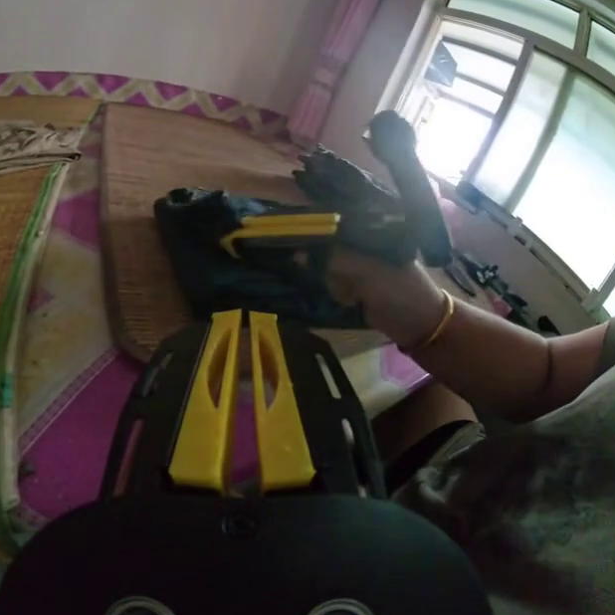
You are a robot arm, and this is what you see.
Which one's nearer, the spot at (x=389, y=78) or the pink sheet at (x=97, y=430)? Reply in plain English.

Of the pink sheet at (x=97, y=430) and the spot at (x=389, y=78), the one nearer the lens is the pink sheet at (x=97, y=430).

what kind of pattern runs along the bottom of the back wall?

zigzag or diamond shapes

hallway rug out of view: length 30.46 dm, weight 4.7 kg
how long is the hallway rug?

30.46 dm

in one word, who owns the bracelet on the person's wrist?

can't tell

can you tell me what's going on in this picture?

someone in a room with bright windows is holding a dark device with yellow jaws near some dark, bunched-up fabric. the fabric is on a brown woven mat, with a magenta and pale patterned surface underneath. another black gripper with yellow jaws fills the front of the view.

